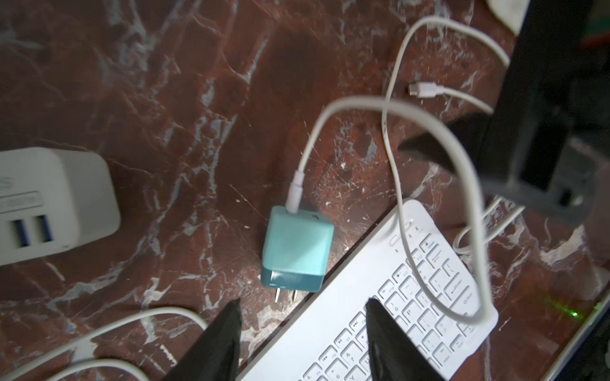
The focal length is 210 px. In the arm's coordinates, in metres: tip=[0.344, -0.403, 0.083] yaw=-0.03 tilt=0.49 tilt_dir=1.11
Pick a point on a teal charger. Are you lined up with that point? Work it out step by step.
Teal charger: at (297, 247)
Going straight down, the gripper lands at: (290, 274)
Gap right in the image ~ 0.004 m
Gap up in the image ~ 0.016 m
Image right, in the arm's axes = (cos(yaw), sin(yaw)) = (cos(-0.03), sin(-0.03)) = (1.000, -0.030)
Image up, in the arm's axes = (-sin(yaw), cos(yaw)) = (0.030, 1.000)
Move = gap right * image right + gap up * image up = 0.004 * (1.000, -0.030) + 0.016 * (0.030, 1.000) = (0.004, 0.016) m
New position = tip + move = (0.344, -0.403) + (0.004, 0.016) = (0.348, -0.387) m
Distance to move = sqrt(0.004**2 + 0.016**2) = 0.016 m
Lined up (within 0.02 m)? 0.016 < 0.02, so yes
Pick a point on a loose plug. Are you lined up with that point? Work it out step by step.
Loose plug: at (425, 90)
Going straight down, the gripper lands at: (290, 274)
Gap right in the image ~ 0.110 m
Gap up in the image ~ 0.122 m
Image right, in the arm's axes = (cos(yaw), sin(yaw)) = (cos(-0.03), sin(-0.03)) = (1.000, -0.030)
Image up, in the arm's axes = (-sin(yaw), cos(yaw)) = (0.030, 1.000)
Move = gap right * image right + gap up * image up = 0.110 * (1.000, -0.030) + 0.122 * (0.030, 1.000) = (0.114, 0.119) m
New position = tip + move = (0.344, -0.403) + (0.114, 0.119) = (0.458, -0.284) m
Distance to move = sqrt(0.114**2 + 0.119**2) = 0.165 m
Lined up (within 0.02 m)? 0.165 >= 0.02, so no
